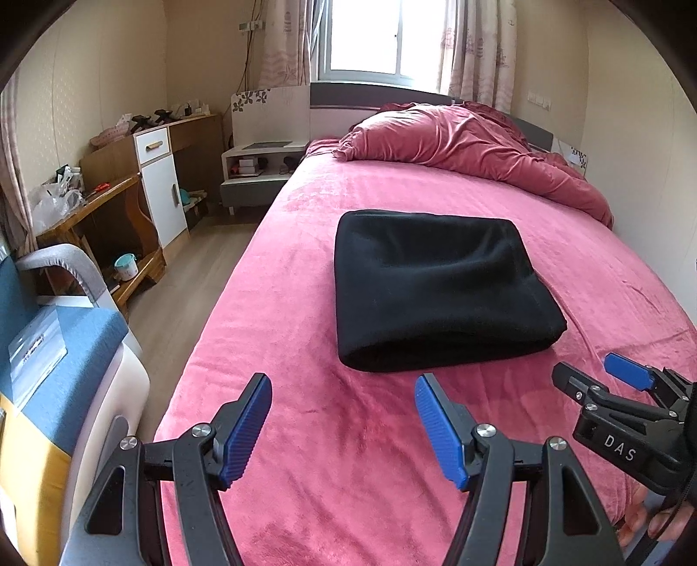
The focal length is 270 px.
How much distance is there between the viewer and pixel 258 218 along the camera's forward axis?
5.048ft

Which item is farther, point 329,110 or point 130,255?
point 329,110

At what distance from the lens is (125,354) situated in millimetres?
481

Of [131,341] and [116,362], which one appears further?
[131,341]

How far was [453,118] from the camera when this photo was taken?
91.7 cm

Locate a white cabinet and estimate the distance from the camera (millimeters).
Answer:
[161, 187], 1005 millimeters

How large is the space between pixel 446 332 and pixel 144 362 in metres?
0.942

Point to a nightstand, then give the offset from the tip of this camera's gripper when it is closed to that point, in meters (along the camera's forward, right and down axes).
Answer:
(257, 170), offset (1.322, -0.525, -0.864)

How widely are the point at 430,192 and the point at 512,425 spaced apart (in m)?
0.643

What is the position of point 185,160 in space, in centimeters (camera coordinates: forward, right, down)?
(148.4, -113.7, -104.4)

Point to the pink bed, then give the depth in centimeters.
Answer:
[305, 436], 20.8 centimeters

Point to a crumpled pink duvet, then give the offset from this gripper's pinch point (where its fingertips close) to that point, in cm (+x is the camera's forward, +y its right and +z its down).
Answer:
[471,148], offset (74.5, 53.9, -68.0)

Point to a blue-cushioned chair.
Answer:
(91,363)

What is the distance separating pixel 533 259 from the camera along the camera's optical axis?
1.416 ft

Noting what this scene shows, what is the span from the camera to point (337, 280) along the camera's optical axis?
0.919 feet

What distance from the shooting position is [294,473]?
18.2 cm

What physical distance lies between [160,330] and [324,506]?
95.6cm

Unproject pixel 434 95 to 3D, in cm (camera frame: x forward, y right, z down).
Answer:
(121.7, 58.3, -131.2)

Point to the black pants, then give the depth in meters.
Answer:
[440, 288], 0.263 meters

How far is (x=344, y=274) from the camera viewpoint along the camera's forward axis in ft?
0.913

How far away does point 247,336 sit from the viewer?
0.942ft

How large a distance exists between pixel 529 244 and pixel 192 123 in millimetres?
1901
